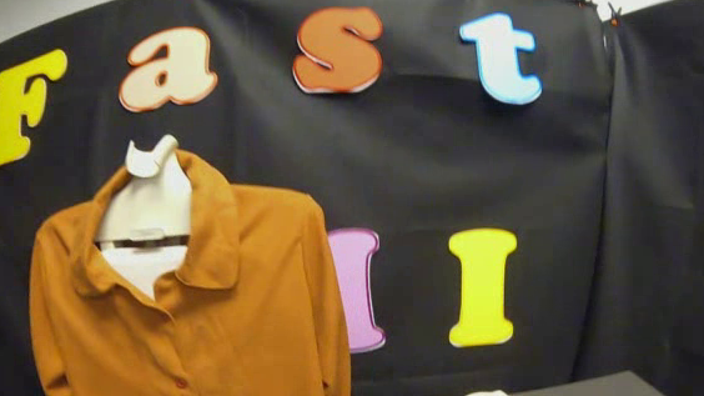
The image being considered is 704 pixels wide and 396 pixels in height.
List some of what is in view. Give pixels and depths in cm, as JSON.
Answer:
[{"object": "white mannequin torso", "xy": [149, 219], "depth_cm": 44.3}, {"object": "orange-brown button-up shirt", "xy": [195, 344], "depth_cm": 41.8}]

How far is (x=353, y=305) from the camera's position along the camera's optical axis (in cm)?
85.2

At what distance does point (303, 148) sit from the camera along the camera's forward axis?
852 mm

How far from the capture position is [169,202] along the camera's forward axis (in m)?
0.450

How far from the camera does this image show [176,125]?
2.698ft

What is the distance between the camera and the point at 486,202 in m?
0.884

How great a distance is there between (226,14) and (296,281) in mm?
791

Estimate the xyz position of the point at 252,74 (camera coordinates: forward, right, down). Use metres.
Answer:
(0.849, -0.221, -0.318)

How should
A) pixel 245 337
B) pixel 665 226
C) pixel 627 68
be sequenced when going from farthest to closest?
pixel 627 68 → pixel 665 226 → pixel 245 337

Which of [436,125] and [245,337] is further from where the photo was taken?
[436,125]

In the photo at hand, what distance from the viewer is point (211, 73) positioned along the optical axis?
0.837m

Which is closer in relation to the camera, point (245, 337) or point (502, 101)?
point (245, 337)

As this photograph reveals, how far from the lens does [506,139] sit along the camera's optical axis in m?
0.892

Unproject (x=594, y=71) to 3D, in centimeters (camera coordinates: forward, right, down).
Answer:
(90.9, 61.7, -42.2)

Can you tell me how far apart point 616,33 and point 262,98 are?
966 mm

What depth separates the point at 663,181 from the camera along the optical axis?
2.524 feet

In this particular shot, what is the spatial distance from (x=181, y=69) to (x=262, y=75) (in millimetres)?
192

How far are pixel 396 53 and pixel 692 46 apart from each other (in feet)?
2.359
